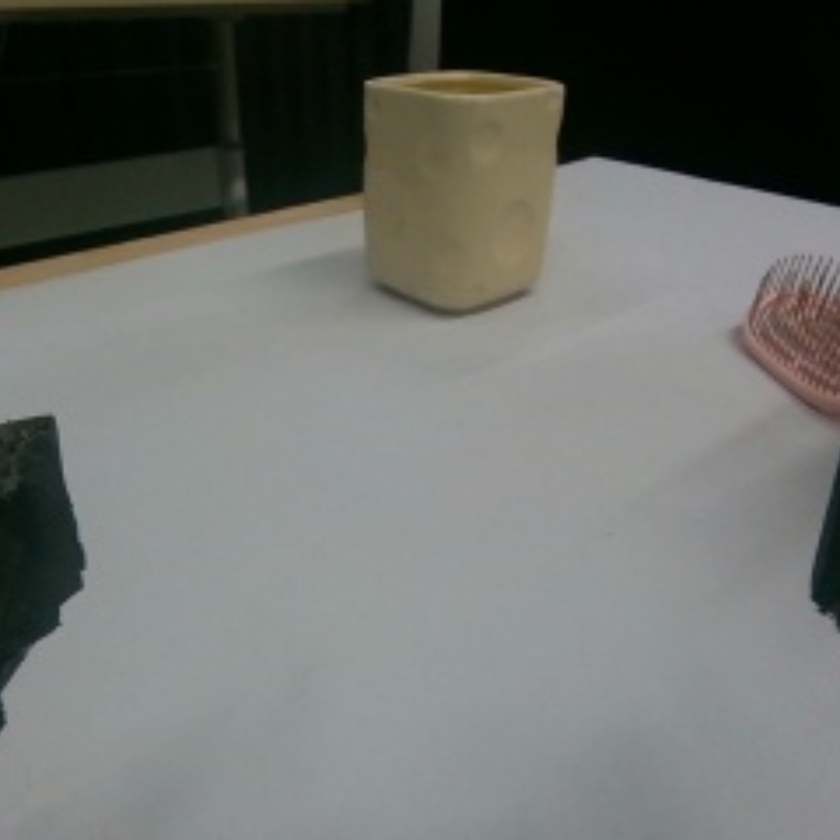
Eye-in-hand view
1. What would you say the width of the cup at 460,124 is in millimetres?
98 millimeters
